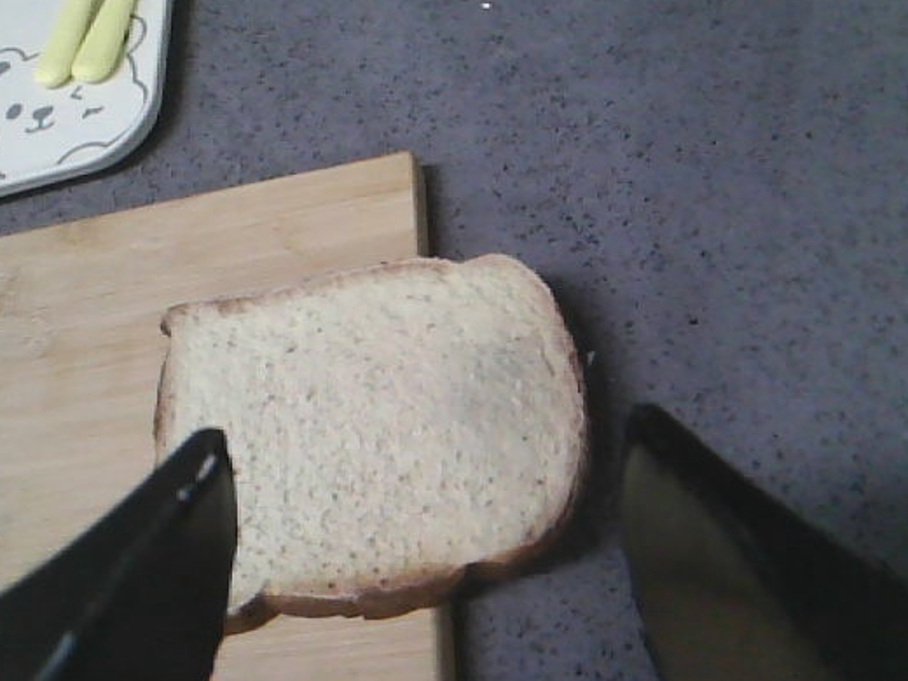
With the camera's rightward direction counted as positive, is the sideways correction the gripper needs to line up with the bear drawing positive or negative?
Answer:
negative
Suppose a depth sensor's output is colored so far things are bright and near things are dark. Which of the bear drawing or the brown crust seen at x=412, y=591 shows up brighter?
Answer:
the bear drawing
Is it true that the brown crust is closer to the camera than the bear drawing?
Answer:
yes
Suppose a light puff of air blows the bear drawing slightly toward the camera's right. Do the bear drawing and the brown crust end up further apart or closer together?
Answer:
closer together
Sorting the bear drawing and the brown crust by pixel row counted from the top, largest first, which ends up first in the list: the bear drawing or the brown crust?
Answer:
the brown crust
